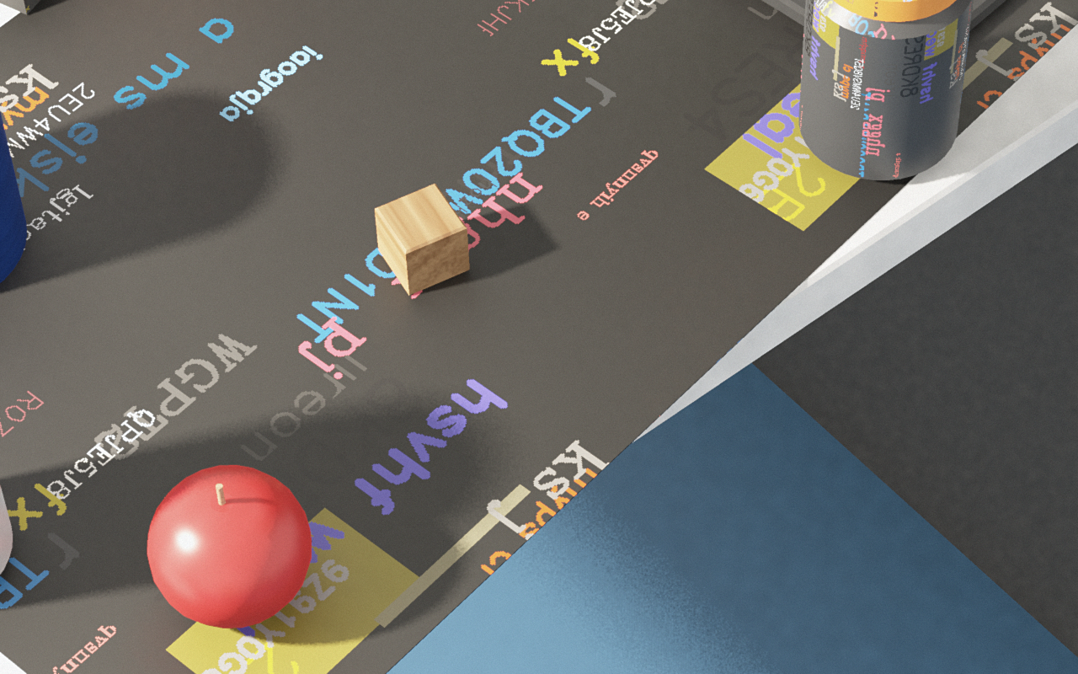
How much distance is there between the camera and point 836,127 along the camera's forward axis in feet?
4.164

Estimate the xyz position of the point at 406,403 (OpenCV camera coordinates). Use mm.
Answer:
(-53, 27, 1224)

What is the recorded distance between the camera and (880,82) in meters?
1.239

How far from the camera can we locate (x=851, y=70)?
1239 mm

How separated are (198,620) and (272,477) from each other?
6.0cm

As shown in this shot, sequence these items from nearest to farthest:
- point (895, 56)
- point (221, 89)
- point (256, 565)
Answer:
point (256, 565)
point (895, 56)
point (221, 89)

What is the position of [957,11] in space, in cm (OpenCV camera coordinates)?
(16.6, -12.9, 122.6)

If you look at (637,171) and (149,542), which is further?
(637,171)

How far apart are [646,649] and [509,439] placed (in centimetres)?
93.6

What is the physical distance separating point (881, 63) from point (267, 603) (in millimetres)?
329

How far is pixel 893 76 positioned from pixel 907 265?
797 mm

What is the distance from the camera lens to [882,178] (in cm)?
128.3

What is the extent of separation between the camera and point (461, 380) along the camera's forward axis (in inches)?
48.46

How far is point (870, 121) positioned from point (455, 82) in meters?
0.188

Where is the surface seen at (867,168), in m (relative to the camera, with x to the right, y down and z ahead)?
(0.136, -0.070, 1.279)

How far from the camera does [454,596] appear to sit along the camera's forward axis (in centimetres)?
116.6

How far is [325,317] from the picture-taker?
125.3 centimetres

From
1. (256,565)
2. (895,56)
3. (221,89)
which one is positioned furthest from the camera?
(221,89)

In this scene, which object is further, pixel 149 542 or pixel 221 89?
pixel 221 89

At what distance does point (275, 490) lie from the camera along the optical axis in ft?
3.733

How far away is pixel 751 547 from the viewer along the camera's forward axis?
2.179 m

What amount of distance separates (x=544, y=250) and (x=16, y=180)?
219 mm

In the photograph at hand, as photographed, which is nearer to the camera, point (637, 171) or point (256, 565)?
point (256, 565)
